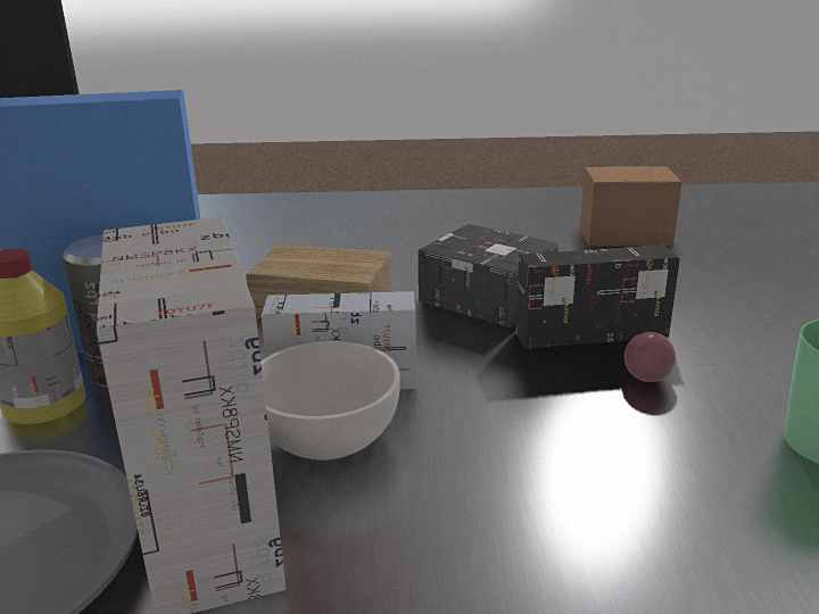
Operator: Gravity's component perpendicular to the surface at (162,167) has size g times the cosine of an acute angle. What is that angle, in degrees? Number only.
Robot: 90
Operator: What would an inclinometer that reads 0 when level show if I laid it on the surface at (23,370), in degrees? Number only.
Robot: 90
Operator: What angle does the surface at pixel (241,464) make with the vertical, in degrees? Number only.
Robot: 0
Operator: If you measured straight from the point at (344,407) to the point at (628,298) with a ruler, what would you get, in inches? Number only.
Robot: 11.2
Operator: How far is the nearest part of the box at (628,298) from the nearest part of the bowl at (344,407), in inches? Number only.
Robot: 6.4
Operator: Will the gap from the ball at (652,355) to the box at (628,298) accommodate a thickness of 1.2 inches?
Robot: Yes.
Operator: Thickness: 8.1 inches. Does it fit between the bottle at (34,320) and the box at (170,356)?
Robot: No.
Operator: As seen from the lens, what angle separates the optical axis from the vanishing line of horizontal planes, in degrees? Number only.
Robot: 25
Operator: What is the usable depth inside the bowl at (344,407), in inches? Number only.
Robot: 1.9
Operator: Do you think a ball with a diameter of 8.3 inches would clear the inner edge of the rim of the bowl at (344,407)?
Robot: No.
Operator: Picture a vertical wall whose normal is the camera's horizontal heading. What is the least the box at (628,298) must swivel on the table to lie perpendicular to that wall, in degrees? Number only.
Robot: 83
